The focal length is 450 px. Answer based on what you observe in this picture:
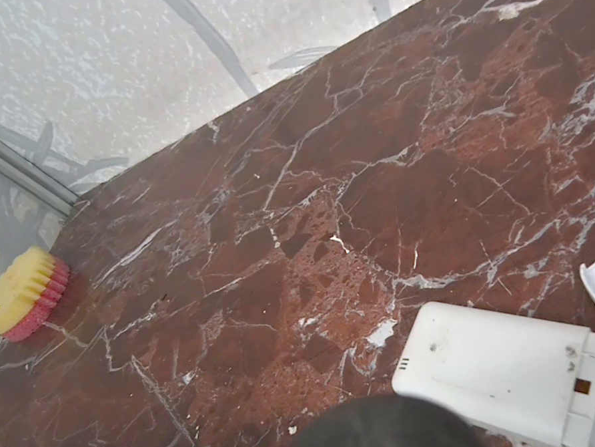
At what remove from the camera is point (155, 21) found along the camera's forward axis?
623 mm

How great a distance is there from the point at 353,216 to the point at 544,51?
189 mm

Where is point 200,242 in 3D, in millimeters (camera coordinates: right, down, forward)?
(-90, 21, 483)

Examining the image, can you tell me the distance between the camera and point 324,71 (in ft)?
1.754

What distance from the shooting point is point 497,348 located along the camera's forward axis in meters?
0.200

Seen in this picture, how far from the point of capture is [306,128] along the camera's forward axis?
484 mm

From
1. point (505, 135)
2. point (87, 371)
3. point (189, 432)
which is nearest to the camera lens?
point (505, 135)

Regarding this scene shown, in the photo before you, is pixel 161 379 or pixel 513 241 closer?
pixel 513 241

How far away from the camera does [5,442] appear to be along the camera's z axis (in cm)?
49.1

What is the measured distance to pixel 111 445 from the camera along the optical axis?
38.3 centimetres

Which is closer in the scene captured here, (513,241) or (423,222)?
(513,241)

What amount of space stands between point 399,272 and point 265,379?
115 millimetres

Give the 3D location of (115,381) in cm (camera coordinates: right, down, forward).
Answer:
(-15.4, 13.3, 43.3)

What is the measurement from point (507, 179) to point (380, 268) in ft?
0.335

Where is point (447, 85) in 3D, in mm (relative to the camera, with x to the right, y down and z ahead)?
(129, -109, 378)

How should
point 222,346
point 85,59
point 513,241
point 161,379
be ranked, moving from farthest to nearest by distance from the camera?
point 85,59 > point 161,379 > point 222,346 > point 513,241

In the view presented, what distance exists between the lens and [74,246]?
684 millimetres

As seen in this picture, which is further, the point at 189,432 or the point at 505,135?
the point at 189,432

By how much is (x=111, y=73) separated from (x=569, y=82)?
58.2 cm

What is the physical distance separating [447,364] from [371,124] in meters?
0.252

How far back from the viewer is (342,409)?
69mm

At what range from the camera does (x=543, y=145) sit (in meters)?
0.276

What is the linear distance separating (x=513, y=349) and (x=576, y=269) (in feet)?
0.198
